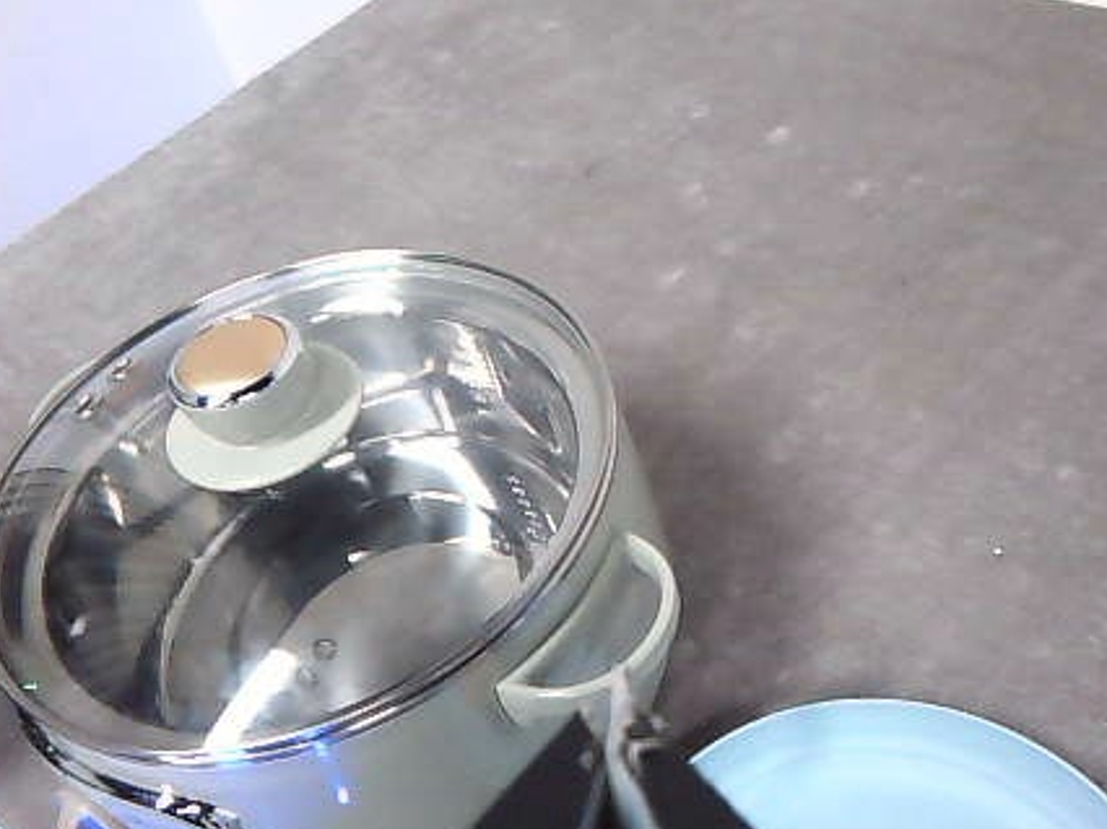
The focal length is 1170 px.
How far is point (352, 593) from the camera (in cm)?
53.7
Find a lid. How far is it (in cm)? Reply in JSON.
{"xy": [245, 528], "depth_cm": 51.6}
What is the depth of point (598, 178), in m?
0.744
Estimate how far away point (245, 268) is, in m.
0.754
